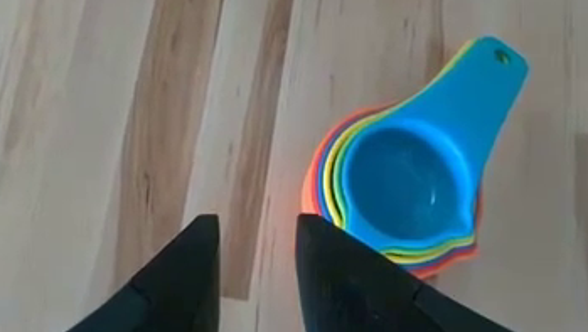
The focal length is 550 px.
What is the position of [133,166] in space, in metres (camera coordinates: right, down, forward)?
(-0.095, 0.000, 0.314)

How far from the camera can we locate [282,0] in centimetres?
35.3

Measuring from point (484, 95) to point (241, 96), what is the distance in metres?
0.135

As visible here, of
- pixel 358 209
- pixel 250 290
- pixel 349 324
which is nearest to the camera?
pixel 349 324

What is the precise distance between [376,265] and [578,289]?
297 mm

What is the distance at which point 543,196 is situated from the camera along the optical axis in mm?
347

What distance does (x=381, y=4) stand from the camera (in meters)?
0.363

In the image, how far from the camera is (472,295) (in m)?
0.327

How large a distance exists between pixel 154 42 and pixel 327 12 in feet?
0.372

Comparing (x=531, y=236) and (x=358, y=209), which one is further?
(x=531, y=236)

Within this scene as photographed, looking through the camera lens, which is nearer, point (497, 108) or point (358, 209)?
point (358, 209)

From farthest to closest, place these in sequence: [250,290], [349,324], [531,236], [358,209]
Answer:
[531,236] > [250,290] > [358,209] > [349,324]

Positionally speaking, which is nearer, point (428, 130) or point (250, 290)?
point (428, 130)

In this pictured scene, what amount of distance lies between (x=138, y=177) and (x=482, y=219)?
7.98 inches

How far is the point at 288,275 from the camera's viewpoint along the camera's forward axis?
0.313 meters

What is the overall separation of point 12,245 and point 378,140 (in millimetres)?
209

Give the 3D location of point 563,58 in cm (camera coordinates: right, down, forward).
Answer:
(16.9, -6.9, 37.2)

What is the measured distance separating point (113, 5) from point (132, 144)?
9.4 centimetres

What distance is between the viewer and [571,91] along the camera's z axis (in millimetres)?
367

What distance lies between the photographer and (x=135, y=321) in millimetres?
63

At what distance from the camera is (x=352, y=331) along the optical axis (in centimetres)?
7.8

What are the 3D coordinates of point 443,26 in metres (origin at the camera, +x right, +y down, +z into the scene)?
(0.095, -0.091, 0.365)

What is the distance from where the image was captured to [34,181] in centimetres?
30.3
